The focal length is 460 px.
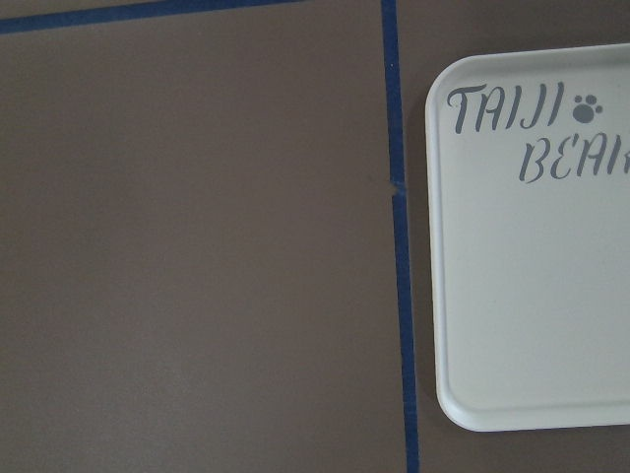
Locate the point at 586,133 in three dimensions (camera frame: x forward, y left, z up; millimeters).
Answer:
(312, -185, 72)

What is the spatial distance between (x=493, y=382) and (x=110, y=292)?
0.298 m

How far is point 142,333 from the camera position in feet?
1.160

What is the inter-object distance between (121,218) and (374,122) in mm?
198

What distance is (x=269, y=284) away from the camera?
34.3 centimetres

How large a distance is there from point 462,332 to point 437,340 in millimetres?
19

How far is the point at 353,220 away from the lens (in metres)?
0.332

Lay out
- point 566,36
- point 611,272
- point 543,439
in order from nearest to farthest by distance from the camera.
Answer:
point 566,36 → point 611,272 → point 543,439

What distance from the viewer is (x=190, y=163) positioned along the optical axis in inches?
13.06

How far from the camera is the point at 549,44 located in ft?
1.003

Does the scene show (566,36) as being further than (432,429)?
No

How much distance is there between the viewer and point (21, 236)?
347mm

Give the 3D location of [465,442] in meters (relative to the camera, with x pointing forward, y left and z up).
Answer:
(0.353, -0.115, -0.157)

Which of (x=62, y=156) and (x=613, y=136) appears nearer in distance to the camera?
(x=613, y=136)

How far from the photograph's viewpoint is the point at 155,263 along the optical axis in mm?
345

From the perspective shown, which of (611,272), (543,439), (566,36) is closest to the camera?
(566,36)

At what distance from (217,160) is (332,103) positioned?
3.60 inches

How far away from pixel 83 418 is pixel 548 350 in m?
0.366

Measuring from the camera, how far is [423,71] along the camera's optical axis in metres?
0.313

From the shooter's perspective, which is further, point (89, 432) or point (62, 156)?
point (89, 432)

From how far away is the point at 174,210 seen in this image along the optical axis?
0.338 meters

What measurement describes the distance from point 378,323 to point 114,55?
0.888 feet

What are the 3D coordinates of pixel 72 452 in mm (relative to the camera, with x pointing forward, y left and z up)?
(373, 199, -175)
